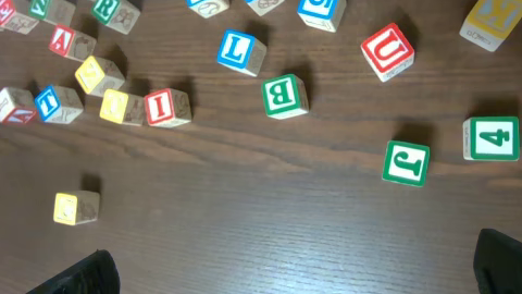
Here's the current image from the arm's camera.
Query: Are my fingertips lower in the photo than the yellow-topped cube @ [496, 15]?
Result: yes
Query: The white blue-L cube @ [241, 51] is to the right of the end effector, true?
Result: no
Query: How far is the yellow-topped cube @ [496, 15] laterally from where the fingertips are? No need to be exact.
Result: right by 6 inches
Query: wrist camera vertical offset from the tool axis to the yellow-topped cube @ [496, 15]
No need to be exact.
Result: up by 2 inches
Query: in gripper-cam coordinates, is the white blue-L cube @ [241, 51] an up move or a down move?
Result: up
